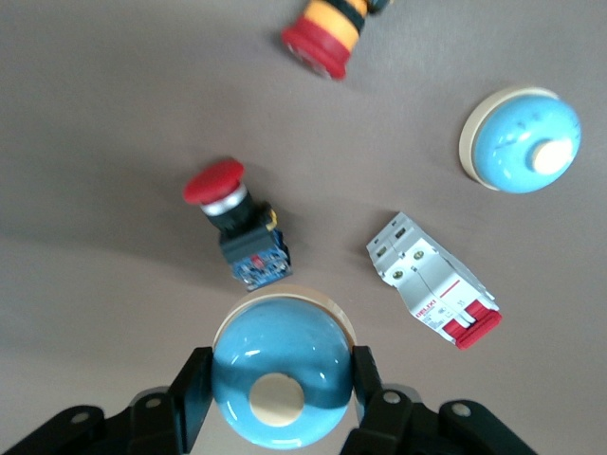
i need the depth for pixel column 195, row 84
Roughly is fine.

0.20 m

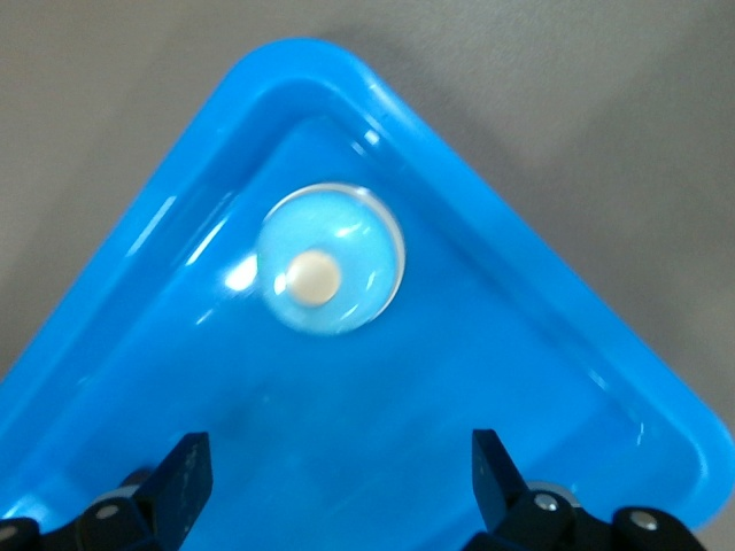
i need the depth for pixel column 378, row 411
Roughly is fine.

0.22 m

